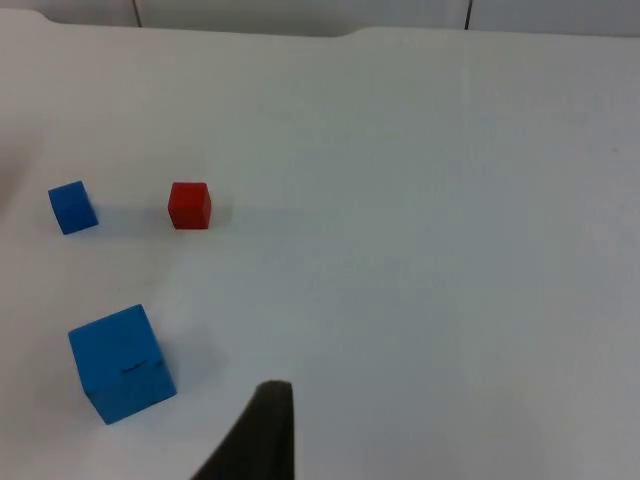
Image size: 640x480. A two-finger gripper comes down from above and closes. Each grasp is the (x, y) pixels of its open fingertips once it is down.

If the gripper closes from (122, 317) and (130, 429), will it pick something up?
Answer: Yes

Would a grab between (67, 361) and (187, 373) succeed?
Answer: Yes

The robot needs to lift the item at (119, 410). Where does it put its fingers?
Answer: [[72, 392], [177, 346]]

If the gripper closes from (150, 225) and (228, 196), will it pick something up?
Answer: Yes

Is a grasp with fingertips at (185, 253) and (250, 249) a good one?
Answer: No

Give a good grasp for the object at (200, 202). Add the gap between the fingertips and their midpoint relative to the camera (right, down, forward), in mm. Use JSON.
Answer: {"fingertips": [[162, 212], [222, 212]], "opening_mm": 52, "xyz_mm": [-109, -39, 525]}

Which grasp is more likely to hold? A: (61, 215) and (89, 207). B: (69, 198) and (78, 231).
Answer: B

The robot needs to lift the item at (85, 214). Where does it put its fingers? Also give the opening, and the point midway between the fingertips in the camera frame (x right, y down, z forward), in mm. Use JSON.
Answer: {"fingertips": [[45, 223], [106, 204]], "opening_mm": 51, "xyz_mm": [-208, -37, 526]}

